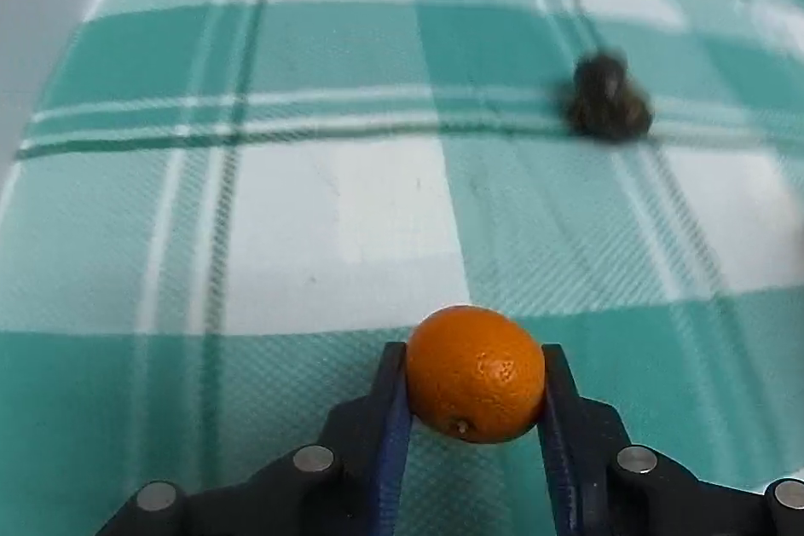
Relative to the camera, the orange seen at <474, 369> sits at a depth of 10.5 cm.
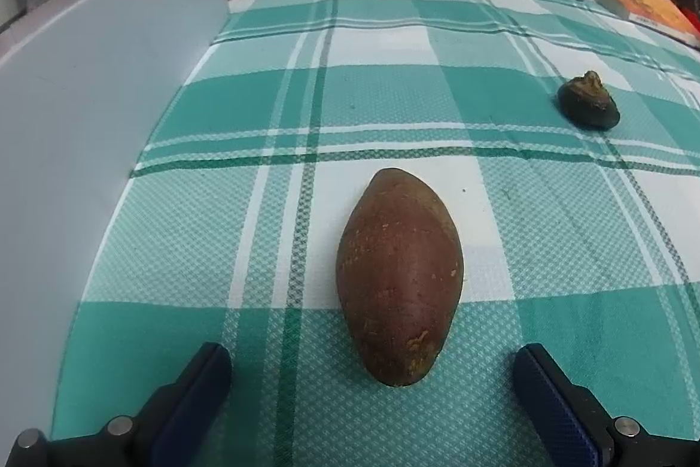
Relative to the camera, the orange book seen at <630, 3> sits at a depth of 37.7 cm.
